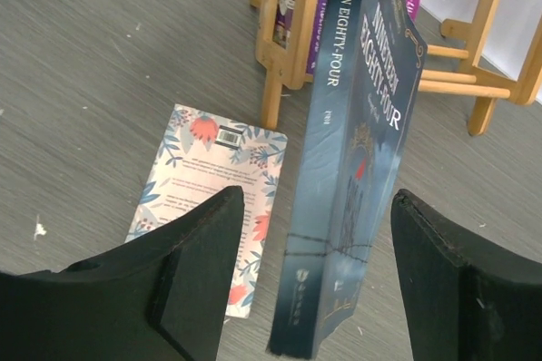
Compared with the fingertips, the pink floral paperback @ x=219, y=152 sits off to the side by 10.7cm left.
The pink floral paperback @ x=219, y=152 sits 42.1cm from the camera.
